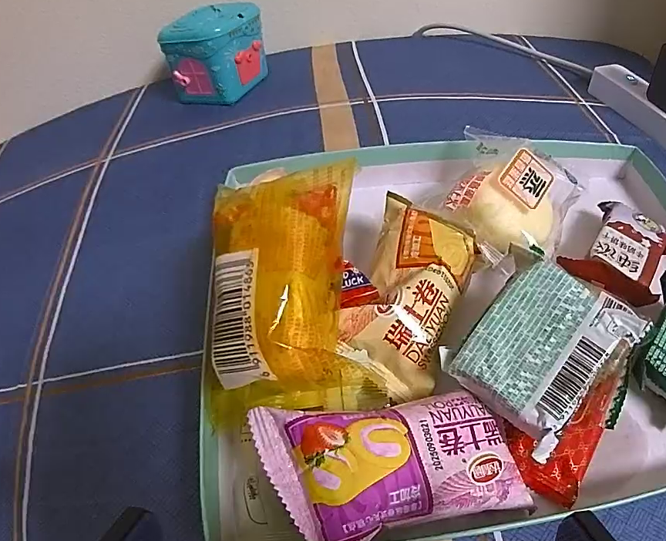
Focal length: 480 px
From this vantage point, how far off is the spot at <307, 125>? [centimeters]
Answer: About 37.6 cm.
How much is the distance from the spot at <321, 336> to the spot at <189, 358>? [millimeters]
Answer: The distance is about 107 mm.
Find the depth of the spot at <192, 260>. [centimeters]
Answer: It's 29.2 cm away.
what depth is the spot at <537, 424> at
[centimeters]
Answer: Approximately 15.5 cm.
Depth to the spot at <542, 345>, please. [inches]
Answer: That's 6.5 in.
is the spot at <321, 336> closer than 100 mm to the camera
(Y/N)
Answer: N
